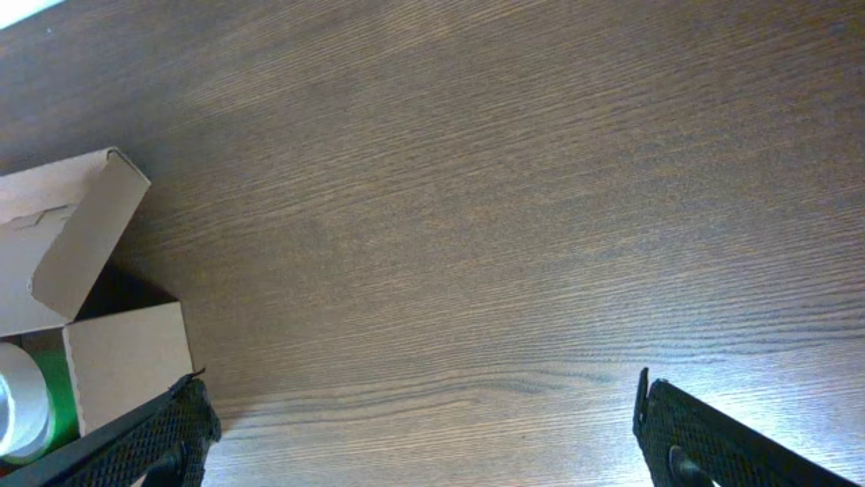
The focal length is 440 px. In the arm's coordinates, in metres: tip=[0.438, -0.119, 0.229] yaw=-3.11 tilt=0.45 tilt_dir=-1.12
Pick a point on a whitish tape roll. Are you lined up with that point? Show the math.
Whitish tape roll: pixel (25, 392)
Spot straight below the gripper: (491, 283)
Error right in the picture ≈ -0.356 m
Error up in the picture ≈ -0.091 m
Picture right, in the arm's axes = (cos(yaw), sin(yaw)) = (cos(-3.11), sin(-3.11)) = (-1.000, -0.032)
Picture up, in the arm's axes = (-sin(yaw), cos(yaw)) = (0.032, -1.000)
Move = error right × picture right + error up × picture up = -0.356 × (-1.000, -0.032) + (-0.091) × (0.032, -1.000) = (0.353, 0.102) m
New position = tip + move = (0.438, -0.119) + (0.353, 0.102) = (0.791, -0.017) m
Length of the move = √(0.353² + 0.102²) = 0.367 m
Lined up (within 0.02 m)? 0.367 ≥ 0.02, so no
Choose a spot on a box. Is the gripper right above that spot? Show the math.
Box: pixel (125, 337)
Spot straight below the gripper: (491, 283)
Error right in the picture ≈ -0.265 m
Error up in the picture ≈ -0.043 m
Picture right, in the arm's axes = (cos(yaw), sin(yaw)) = (cos(-3.11), sin(-3.11)) = (-1.000, -0.032)
Picture up, in the arm's axes = (-sin(yaw), cos(yaw)) = (0.032, -1.000)
Move = error right × picture right + error up × picture up = -0.265 × (-1.000, -0.032) + (-0.043) × (0.032, -1.000) = (0.264, 0.051) m
New position = tip + move = (0.438, -0.119) + (0.264, 0.051) = (0.702, -0.068) m
Length of the move = √(0.264² + 0.051²) = 0.269 m
Lined up (within 0.02 m)? 0.269 ≥ 0.02, so no
